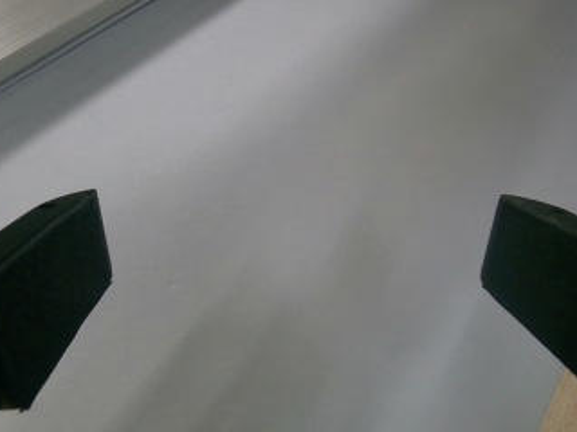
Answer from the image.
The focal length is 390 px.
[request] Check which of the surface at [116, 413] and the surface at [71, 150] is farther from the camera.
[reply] The surface at [71, 150].
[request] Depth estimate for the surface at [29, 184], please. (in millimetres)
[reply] 163 mm.
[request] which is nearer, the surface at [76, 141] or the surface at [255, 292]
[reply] The surface at [255, 292].
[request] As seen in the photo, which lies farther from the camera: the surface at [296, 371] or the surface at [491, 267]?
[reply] The surface at [296, 371].
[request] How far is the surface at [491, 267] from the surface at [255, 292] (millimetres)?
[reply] 80 mm.
